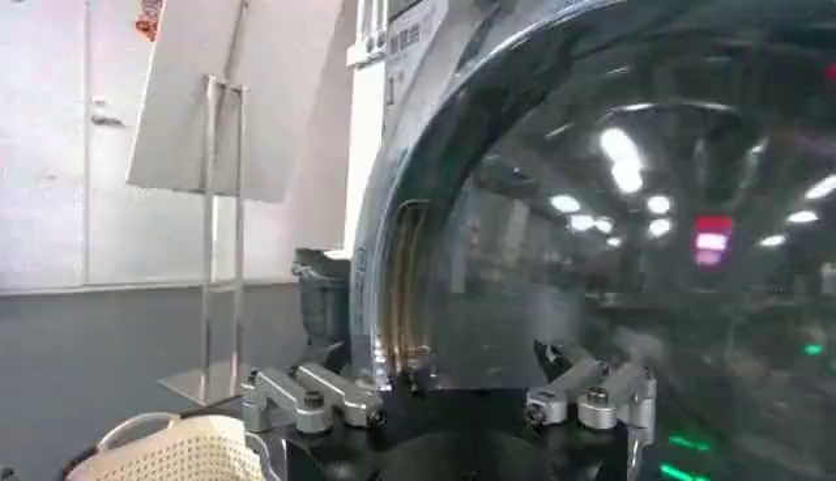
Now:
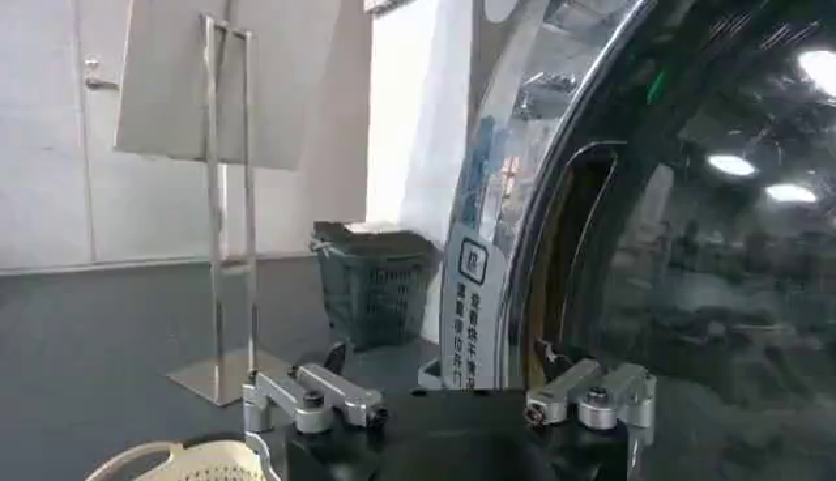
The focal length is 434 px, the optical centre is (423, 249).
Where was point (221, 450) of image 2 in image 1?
[214, 422]
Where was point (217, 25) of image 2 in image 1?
[218, 82]
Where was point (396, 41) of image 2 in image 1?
[374, 92]
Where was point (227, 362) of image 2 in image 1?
[213, 372]
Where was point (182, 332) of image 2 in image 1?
[171, 347]
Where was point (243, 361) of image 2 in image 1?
[227, 372]
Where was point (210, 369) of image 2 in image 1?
[198, 377]
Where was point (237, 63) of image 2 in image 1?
[233, 112]
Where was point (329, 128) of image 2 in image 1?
[317, 164]
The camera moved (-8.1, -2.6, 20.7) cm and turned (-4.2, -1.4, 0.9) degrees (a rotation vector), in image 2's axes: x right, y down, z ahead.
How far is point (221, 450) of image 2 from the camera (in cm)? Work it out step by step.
Same point in image 1: (214, 422)
Lens distortion: small
Without the rotation = (214, 422) rotated by (4.2, 1.4, -0.9) degrees = (234, 387)
Disparity in y = 387 - 450 = -63 px
Pixels from centre = 387 - 249 = 138 px
Depth = (focal length * move down - pixels from centre * move ahead) / disparity = (434 * (-2.6) - 138 * 20.7) / (-63) = (-1128.4 - 2856.6) / (-63) = -3985 / (-63) = 63.3 cm
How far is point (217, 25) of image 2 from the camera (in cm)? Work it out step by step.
Same point in image 1: (218, 82)
Lens distortion: small
Without the rotation = (218, 82) rotated by (4.2, 1.4, -0.9) degrees = (222, 50)
Disparity in y = 50 - 25 = 25 px
Pixels from centre = 50 - 249 = -199 px
Depth = (focal length * move down - pixels from centre * move ahead) / disparity = (434 * (-2.6) - (-199) * 20.7) / 25 = (-1128.4 - (-4119.3)) / 25 = 2990.9 / 25 = 119.6 cm
